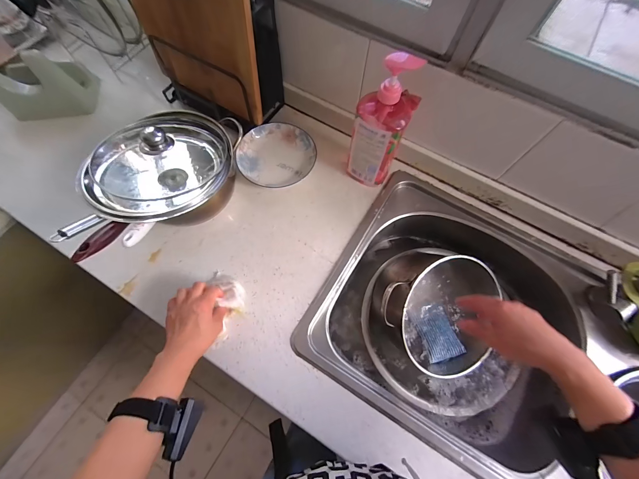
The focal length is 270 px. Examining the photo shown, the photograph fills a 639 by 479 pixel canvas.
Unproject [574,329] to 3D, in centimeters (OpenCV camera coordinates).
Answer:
(51.1, 18.0, 54.8)

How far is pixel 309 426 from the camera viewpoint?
452 mm

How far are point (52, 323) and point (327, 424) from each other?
1.263m

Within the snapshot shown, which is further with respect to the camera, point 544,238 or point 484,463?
point 544,238

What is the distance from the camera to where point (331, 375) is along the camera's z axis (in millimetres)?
483

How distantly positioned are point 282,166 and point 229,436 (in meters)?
1.142

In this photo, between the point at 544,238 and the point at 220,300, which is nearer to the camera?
the point at 220,300

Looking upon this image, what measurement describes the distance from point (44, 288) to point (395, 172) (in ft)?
4.224

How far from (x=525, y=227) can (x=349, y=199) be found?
38.0 cm

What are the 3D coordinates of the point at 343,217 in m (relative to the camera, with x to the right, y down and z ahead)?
(0.052, -0.049, 0.598)

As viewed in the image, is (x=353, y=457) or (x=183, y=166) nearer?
(x=353, y=457)

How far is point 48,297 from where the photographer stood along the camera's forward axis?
1.032 meters

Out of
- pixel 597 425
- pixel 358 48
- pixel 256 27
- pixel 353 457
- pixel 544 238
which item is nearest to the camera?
pixel 597 425

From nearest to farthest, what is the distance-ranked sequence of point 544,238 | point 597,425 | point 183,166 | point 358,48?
1. point 597,425
2. point 544,238
3. point 358,48
4. point 183,166

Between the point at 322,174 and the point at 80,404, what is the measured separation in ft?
4.445

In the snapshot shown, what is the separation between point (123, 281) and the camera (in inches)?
20.85

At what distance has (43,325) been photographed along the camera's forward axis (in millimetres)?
1071

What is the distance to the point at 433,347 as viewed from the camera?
0.606 m

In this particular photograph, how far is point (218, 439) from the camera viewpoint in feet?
3.649

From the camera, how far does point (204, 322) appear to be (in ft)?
1.398

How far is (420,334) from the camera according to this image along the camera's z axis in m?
0.616

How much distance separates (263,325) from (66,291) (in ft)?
3.461

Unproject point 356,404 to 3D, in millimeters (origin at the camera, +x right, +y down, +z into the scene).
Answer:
(63, 281, 466)
